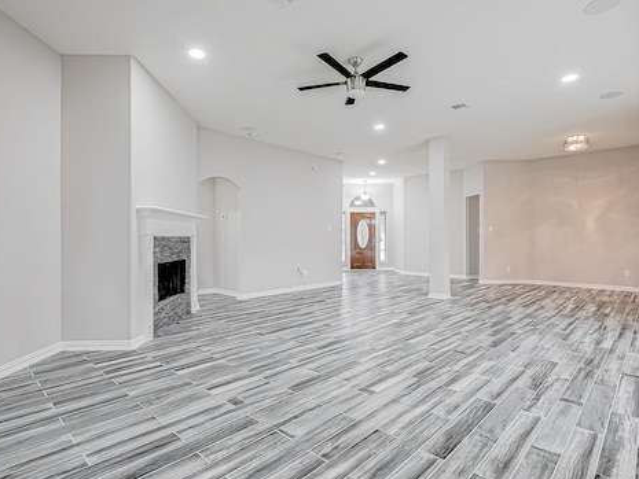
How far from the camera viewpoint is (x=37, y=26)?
10.3 ft

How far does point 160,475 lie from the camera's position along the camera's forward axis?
168 cm

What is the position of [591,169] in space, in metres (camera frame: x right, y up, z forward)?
(5.91, 1.53, 7.90)

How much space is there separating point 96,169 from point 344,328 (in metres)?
3.26

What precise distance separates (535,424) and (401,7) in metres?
3.14

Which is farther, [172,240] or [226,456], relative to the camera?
[172,240]

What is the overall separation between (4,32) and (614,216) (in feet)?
33.2

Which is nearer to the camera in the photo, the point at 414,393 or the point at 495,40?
the point at 414,393

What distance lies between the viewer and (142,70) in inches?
153

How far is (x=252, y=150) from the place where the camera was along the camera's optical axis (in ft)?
22.5

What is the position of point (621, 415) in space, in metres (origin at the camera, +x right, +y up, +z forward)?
(1.90, -1.11, 2.31)

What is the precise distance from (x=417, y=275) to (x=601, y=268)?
4361 mm

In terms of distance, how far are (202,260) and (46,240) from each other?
3.93 m

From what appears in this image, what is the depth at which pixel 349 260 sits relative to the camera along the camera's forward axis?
1245 cm

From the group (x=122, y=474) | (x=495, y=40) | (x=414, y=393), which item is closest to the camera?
(x=122, y=474)

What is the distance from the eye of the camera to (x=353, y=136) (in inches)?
262

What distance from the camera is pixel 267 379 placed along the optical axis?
9.28 feet

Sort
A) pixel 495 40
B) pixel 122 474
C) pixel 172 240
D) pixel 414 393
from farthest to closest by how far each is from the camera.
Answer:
pixel 172 240, pixel 495 40, pixel 414 393, pixel 122 474

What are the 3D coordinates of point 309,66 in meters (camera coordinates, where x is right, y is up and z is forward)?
(-0.11, 1.90, 3.91)

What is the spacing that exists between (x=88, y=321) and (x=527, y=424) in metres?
3.88

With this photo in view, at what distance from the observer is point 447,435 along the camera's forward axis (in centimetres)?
203

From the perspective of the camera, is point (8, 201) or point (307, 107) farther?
point (307, 107)

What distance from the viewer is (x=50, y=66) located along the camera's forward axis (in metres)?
3.46
